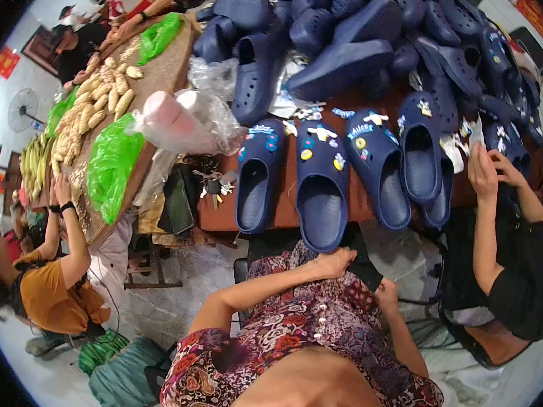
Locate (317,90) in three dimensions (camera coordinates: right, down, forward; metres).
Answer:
(0.117, -0.293, 0.476)

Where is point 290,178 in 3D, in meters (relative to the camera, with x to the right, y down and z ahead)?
(0.048, -0.061, 0.513)

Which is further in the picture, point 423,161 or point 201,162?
point 201,162

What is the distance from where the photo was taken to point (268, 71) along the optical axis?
0.488 m

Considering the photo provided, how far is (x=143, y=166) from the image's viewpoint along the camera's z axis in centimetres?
49.2

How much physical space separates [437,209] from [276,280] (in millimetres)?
433

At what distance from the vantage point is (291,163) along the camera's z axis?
516mm

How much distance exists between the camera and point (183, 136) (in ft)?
1.420

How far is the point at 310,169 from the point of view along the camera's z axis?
42.1 cm

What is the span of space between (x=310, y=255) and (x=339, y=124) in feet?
1.215

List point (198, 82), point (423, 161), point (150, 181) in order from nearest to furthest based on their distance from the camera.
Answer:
point (423, 161) → point (198, 82) → point (150, 181)

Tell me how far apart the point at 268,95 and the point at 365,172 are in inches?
12.66

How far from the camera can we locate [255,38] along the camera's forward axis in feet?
1.327

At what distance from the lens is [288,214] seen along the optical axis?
19.77 inches

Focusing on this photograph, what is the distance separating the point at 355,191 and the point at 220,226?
0.343m

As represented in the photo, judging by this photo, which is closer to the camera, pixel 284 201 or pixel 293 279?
pixel 293 279

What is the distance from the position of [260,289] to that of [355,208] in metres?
0.288

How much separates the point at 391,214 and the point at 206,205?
18.08 inches

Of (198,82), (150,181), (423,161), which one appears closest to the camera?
(423,161)

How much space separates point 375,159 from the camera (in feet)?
1.306

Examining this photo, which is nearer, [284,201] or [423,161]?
[423,161]

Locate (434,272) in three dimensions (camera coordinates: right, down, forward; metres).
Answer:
(0.724, 0.314, 0.685)

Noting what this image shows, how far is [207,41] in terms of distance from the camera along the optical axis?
0.438 metres
